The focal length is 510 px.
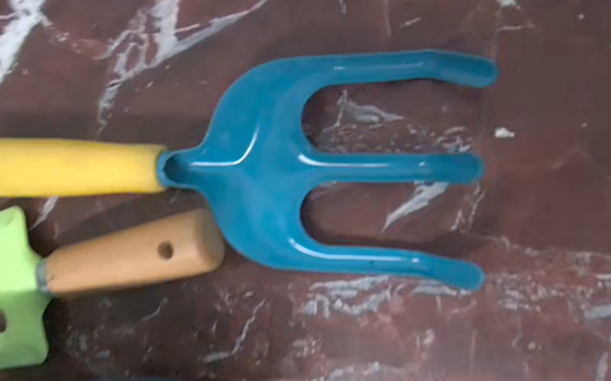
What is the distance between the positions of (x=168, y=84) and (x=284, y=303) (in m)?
0.10

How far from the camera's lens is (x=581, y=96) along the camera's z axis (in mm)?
184

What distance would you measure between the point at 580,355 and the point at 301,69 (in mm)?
129

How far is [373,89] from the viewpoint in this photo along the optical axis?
0.20 metres

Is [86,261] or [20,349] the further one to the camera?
[20,349]

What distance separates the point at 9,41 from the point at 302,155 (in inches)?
6.24

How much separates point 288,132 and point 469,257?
75mm

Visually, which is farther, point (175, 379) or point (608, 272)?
point (175, 379)

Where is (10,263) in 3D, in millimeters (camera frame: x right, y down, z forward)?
(-139, 31, 218)

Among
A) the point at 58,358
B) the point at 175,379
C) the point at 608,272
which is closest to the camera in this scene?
the point at 608,272

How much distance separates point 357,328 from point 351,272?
0.02 metres

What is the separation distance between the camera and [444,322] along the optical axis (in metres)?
0.19

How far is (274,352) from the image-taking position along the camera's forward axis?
202 mm

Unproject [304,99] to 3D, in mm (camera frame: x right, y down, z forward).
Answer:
(-2, -29, 188)

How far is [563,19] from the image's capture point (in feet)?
0.61

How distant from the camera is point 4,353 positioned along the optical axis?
0.22 m

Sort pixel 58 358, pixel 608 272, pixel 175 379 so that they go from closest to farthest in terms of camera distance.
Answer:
pixel 608 272 → pixel 175 379 → pixel 58 358

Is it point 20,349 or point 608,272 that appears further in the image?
point 20,349

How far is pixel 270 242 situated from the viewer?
0.19m

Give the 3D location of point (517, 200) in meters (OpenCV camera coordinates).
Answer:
(0.069, 0.005, 0.187)

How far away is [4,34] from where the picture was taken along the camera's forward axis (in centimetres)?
23.5

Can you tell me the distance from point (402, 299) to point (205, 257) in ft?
0.24

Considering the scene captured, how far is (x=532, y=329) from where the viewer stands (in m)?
0.18
